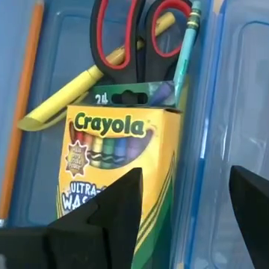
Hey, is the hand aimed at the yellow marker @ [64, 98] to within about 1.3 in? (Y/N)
N.
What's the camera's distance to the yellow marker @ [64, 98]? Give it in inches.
The range from the camera to the yellow marker @ [64, 98] is 6.2 in.
